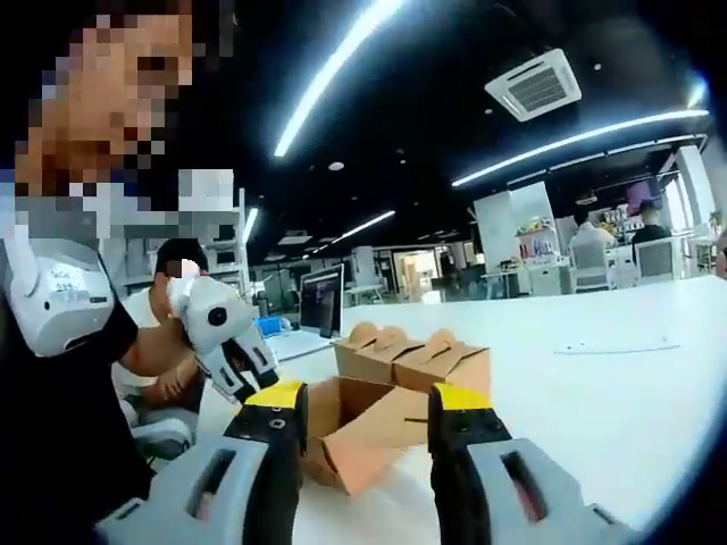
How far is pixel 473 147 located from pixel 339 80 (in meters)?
2.133

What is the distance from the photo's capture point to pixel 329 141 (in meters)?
2.604

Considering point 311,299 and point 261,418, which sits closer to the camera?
point 261,418

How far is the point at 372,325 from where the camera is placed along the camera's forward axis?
1.527 ft

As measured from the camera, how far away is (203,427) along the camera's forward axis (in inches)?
10.11

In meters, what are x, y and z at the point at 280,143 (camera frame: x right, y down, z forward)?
(-0.979, -1.455, 2.262)

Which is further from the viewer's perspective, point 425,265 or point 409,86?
point 425,265

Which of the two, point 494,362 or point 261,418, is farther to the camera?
point 494,362

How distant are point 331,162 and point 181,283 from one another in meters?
3.327

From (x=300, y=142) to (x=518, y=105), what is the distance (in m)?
2.505

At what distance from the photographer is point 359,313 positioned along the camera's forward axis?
4.657 ft

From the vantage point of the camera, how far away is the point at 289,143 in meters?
2.300

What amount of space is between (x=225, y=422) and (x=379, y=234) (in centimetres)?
525.0

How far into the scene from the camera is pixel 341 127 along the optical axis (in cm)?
236.8

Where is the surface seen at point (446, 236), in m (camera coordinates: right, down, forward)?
(1.824, -0.857, 5.275)

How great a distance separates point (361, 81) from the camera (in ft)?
5.495

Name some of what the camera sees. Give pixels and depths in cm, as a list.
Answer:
- box (358, 426): 15.9 cm

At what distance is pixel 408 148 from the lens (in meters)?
2.906
